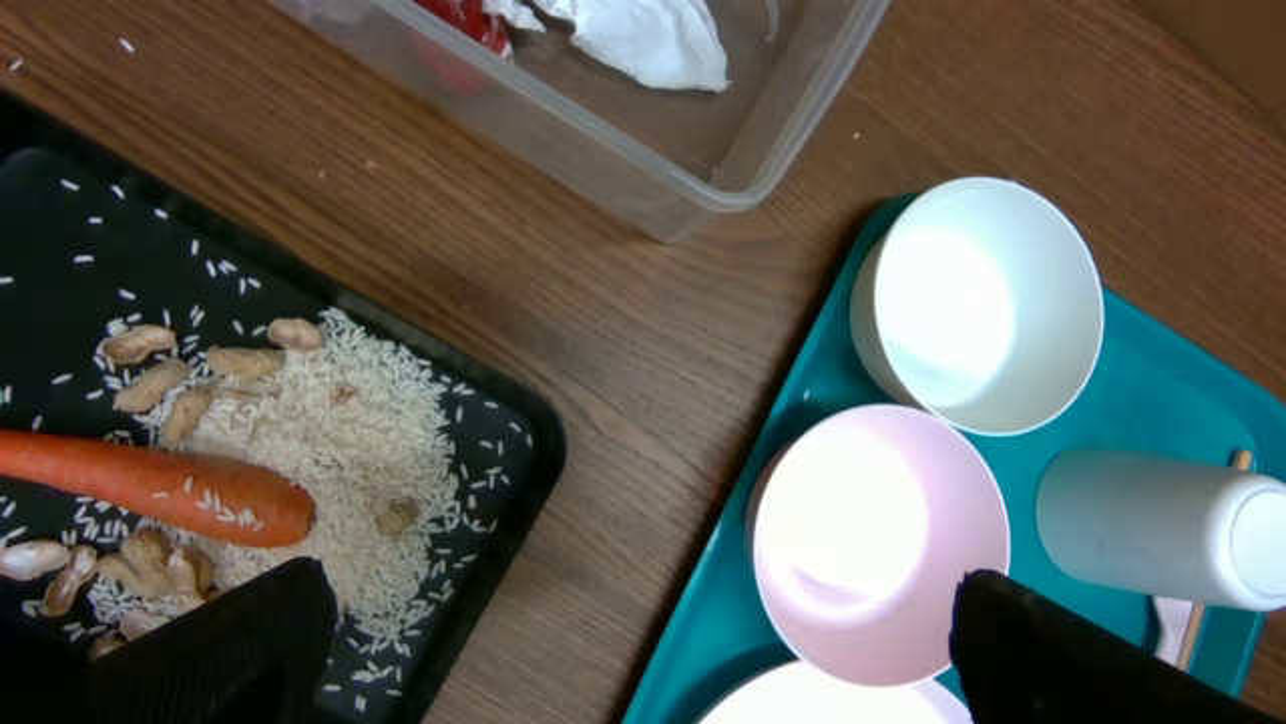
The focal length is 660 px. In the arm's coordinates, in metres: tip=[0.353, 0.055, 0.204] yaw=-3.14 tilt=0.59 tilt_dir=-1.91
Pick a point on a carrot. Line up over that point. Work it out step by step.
Carrot: at (161, 487)
Going straight down, the gripper lands at: (545, 479)
Gap right in the picture ≈ -0.148 m
Gap up in the picture ≈ -0.001 m
Picture right, in the arm's axes = (cos(yaw), sin(yaw)) = (cos(-3.14), sin(-3.14)) = (-1.000, -0.002)
Picture up, in the arm's axes = (-sin(yaw), cos(yaw)) = (0.002, -1.000)
Move = gap right × picture right + gap up × picture up = -0.148 × (-1.000, -0.002) + (-0.001) × (0.002, -1.000) = (0.148, 0.001) m
Goal = tip + move = (0.353, 0.055) + (0.148, 0.001) = (0.501, 0.056) m
Distance to move = √(0.148² + 0.001²) = 0.148 m
Lined up to begin with (within 0.02 m)? 0.148 ≥ 0.02, so no
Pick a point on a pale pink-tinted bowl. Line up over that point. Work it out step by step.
Pale pink-tinted bowl: at (879, 539)
Going straight down, the gripper lands at: (545, 479)
Gap right in the picture ≈ 0.165 m
Gap up in the picture ≈ -0.030 m
Picture right, in the arm's axes = (cos(yaw), sin(yaw)) = (cos(-3.14), sin(-3.14)) = (-1.000, -0.002)
Picture up, in the arm's axes = (-sin(yaw), cos(yaw)) = (0.002, -1.000)
Move = gap right × picture right + gap up × picture up = 0.165 × (-1.000, -0.002) + (-0.030) × (0.002, -1.000) = (-0.165, 0.030) m
Goal = tip + move = (0.353, 0.055) + (-0.165, 0.030) = (0.188, 0.085) m
Distance to move = √((-0.165)² + 0.030²) = 0.168 m
Lined up to begin with (within 0.02 m)? 0.168 ≥ 0.02, so no
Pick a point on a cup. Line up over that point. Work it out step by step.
Cup: at (1166, 527)
Going straight down, the gripper lands at: (545, 479)
Gap right in the picture ≈ 0.268 m
Gap up in the picture ≈ -0.018 m
Picture right, in the arm's axes = (cos(yaw), sin(yaw)) = (cos(-3.14), sin(-3.14)) = (-1.000, -0.002)
Picture up, in the arm's axes = (-sin(yaw), cos(yaw)) = (0.002, -1.000)
Move = gap right × picture right + gap up × picture up = 0.268 × (-1.000, -0.002) + (-0.018) × (0.002, -1.000) = (-0.268, 0.017) m
Goal = tip + move = (0.353, 0.055) + (-0.268, 0.017) = (0.085, 0.072) m
Distance to move = √((-0.268)² + 0.017²) = 0.269 m
Lined up to begin with (within 0.02 m)? 0.269 ≥ 0.02, so no
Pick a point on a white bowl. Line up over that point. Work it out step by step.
White bowl: at (979, 300)
Going straight down, the gripper lands at: (545, 479)
Gap right in the picture ≈ 0.227 m
Gap up in the picture ≈ 0.093 m
Picture right, in the arm's axes = (cos(yaw), sin(yaw)) = (cos(-3.14), sin(-3.14)) = (-1.000, -0.002)
Picture up, in the arm's axes = (-sin(yaw), cos(yaw)) = (0.002, -1.000)
Move = gap right × picture right + gap up × picture up = 0.227 × (-1.000, -0.002) + 0.093 × (0.002, -1.000) = (-0.227, -0.093) m
Goal = tip + move = (0.353, 0.055) + (-0.227, -0.093) = (0.126, -0.038) m
Distance to move = √((-0.227)² + (-0.093)²) = 0.245 m
Lined up to begin with (within 0.02 m)? 0.245 ≥ 0.02, so no
